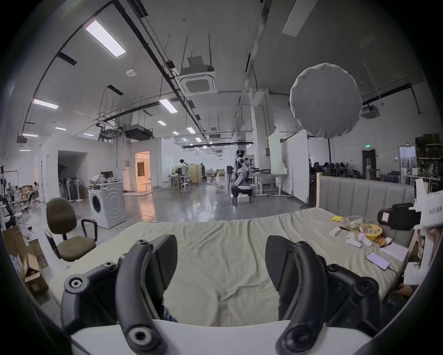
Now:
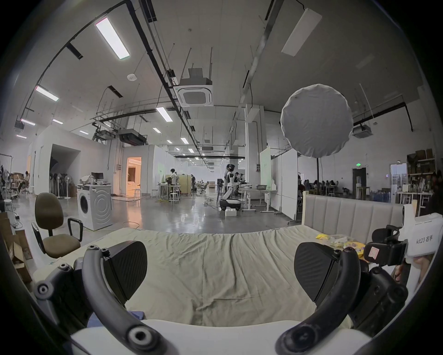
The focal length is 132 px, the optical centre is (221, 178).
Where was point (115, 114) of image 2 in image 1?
[117, 111]
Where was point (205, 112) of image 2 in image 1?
[209, 100]
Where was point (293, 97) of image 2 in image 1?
[300, 77]
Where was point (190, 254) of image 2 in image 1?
[208, 243]
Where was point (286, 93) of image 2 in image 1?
[290, 75]
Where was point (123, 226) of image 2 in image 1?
[138, 220]
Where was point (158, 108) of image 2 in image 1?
[161, 100]
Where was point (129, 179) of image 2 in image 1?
[139, 174]
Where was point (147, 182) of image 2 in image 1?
[157, 175]
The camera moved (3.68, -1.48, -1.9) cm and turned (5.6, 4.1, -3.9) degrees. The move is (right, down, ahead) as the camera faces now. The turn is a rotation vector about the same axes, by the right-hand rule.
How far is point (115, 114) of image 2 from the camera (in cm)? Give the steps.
In image 1: (117, 111)
Lens distortion: too large to triangulate
Depth ~ 547.2 cm
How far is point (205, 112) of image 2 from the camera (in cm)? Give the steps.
In image 1: (209, 100)
Lens distortion: too large to triangulate
Depth ~ 703.5 cm
